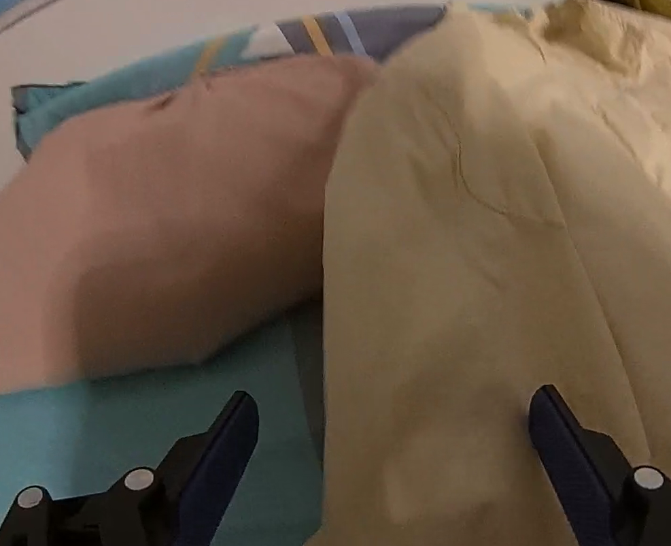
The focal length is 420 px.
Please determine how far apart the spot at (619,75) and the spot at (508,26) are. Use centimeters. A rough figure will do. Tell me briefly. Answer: Somewhere around 10 cm.
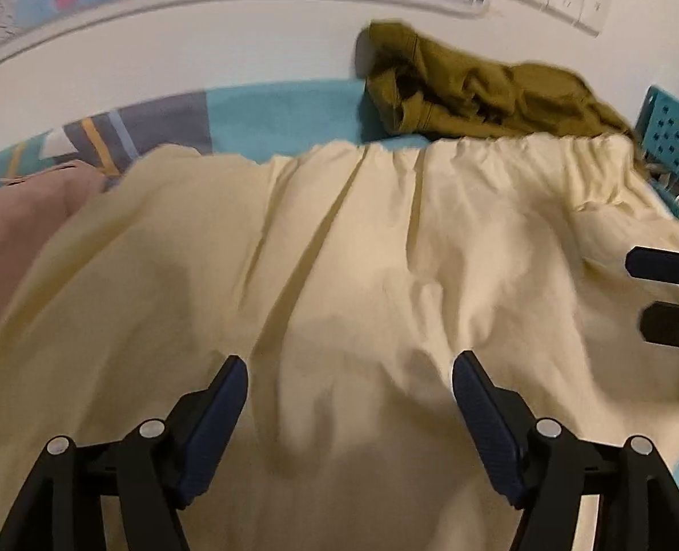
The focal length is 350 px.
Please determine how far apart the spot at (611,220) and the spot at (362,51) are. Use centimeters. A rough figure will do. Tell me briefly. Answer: Somewhere around 27 cm.
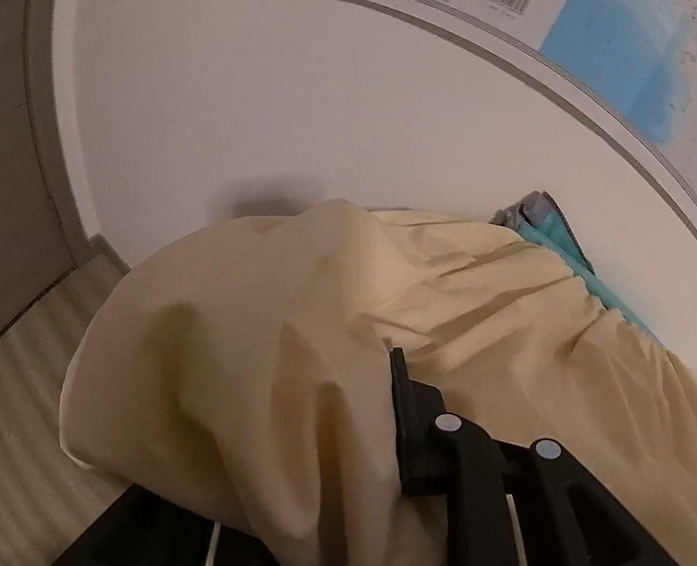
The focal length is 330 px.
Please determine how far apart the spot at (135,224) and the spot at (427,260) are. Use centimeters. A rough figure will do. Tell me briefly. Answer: Somewhere around 69 cm.
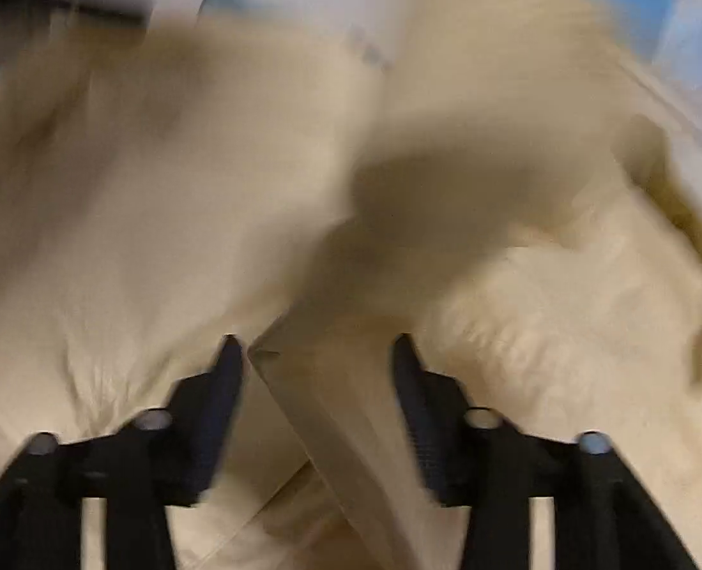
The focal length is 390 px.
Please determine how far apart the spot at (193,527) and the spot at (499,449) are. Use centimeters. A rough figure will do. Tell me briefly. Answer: Somewhere around 12 cm.
